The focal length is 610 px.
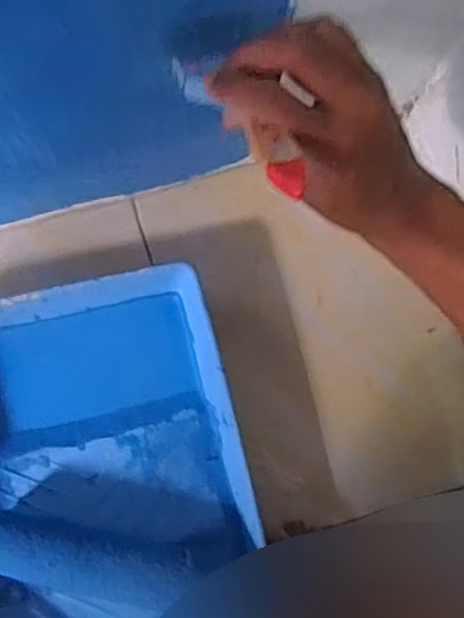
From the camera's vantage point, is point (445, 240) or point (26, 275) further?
point (26, 275)

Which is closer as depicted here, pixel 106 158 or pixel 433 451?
pixel 106 158

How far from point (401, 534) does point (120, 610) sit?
27.6 centimetres

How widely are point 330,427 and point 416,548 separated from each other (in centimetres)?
13.7

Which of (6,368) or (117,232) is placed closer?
(6,368)

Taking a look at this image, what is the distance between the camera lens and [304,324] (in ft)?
2.048

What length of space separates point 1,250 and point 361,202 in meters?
0.373

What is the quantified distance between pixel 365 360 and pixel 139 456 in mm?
248

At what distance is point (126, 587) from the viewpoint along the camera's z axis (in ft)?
1.679

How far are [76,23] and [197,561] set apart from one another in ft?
1.391

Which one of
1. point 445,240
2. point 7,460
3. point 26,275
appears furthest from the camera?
point 26,275

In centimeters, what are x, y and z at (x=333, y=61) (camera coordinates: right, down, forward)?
(5.0, -12.3, 34.3)

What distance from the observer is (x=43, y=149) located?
0.514 m

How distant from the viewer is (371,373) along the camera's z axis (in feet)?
2.068

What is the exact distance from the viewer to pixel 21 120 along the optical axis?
0.467 meters

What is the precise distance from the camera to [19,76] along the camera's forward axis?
423 mm

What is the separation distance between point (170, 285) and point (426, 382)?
27.4cm

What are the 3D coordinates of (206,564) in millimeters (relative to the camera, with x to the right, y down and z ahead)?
(-22, 230, 525)

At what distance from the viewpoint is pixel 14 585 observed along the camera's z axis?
1.577 feet

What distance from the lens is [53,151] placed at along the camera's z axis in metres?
0.523

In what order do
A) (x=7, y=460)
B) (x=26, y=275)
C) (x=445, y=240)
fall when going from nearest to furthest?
(x=445, y=240) < (x=7, y=460) < (x=26, y=275)

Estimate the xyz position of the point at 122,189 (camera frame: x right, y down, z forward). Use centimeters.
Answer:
(-10.9, -11.5, 62.0)

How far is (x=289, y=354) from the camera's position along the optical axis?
0.622m
